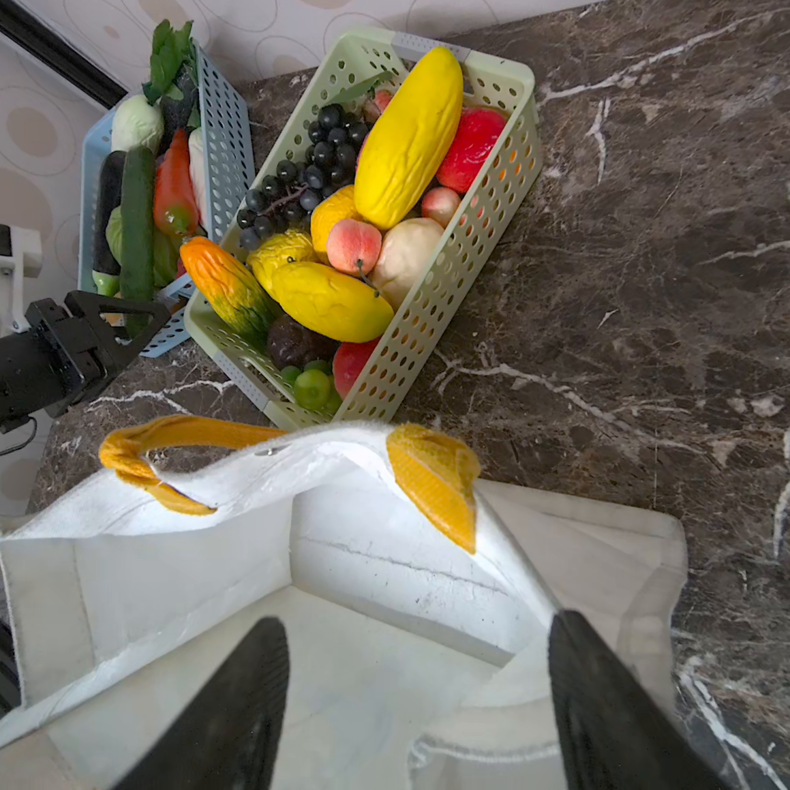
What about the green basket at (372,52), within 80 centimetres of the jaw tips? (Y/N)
Y
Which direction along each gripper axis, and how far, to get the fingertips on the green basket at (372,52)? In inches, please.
left by 1.4 inches, then up by 5.7 inches, then forward by 16.5 inches
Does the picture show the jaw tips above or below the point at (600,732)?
above
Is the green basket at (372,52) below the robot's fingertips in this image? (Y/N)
N
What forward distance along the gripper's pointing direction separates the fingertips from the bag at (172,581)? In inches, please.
approximately 5.1 inches
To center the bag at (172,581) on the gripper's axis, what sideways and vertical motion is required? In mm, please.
left by 143 millimetres, then down by 134 millimetres
